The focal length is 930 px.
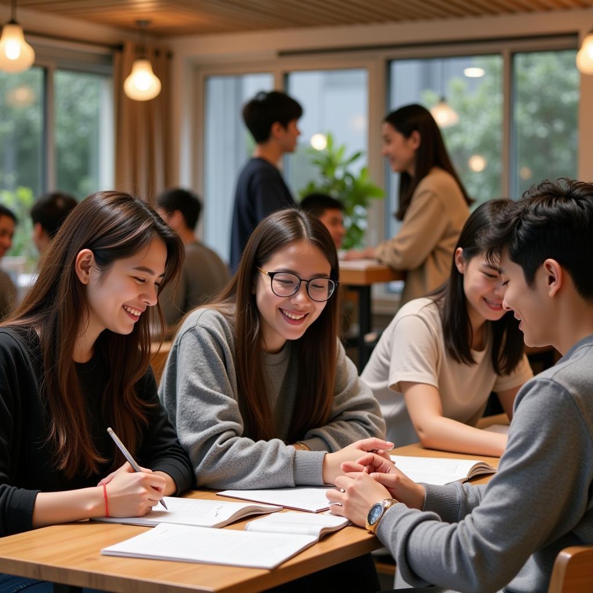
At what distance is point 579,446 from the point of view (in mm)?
1345

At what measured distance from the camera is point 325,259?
2.17 metres

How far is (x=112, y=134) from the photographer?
7.05 metres

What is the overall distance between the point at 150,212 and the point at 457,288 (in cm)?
100

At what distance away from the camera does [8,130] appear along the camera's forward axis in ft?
21.3

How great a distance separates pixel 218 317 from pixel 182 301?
207 cm

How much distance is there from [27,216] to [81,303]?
4.91 meters

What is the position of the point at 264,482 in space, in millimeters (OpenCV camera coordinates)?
(-66, 387, 1926)

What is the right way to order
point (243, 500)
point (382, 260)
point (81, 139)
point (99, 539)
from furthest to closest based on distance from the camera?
1. point (81, 139)
2. point (382, 260)
3. point (243, 500)
4. point (99, 539)

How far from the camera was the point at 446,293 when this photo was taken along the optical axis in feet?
8.60

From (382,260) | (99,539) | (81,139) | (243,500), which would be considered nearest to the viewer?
(99,539)

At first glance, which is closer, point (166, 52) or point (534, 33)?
point (534, 33)

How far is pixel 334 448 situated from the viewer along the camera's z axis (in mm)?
2141

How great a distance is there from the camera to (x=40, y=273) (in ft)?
6.20

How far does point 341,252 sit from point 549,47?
214 cm

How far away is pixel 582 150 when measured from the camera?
586 cm

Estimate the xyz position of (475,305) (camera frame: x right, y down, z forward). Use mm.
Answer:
(495, 25, 2557)

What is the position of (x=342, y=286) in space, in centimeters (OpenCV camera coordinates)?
(12, -3, 247)

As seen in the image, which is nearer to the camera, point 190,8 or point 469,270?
point 469,270

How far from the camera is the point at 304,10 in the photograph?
6.02 meters

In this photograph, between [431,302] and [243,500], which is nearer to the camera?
[243,500]

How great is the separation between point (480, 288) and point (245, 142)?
5.05 metres

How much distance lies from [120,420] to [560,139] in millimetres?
4825
